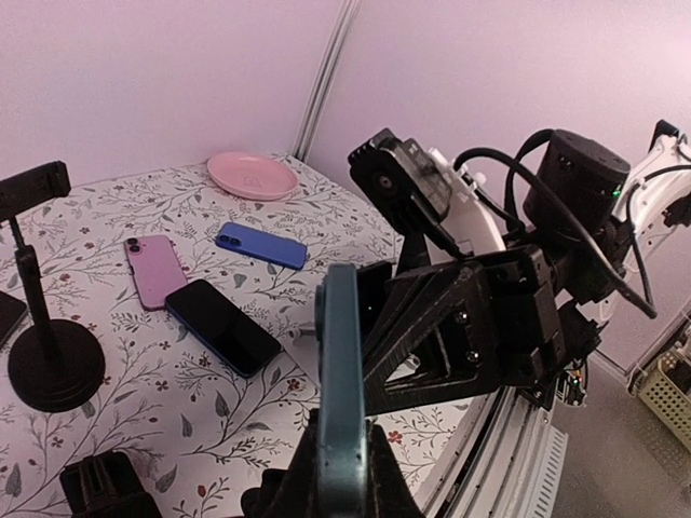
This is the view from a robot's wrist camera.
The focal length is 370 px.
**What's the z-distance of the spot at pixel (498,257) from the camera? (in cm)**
17.5

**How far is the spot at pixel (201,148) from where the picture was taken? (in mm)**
741

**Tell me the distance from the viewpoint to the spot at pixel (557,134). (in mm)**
194

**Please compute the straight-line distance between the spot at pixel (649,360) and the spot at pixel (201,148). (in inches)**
43.2

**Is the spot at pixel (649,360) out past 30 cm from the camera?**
yes

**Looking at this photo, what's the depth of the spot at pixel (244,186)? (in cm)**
72.6

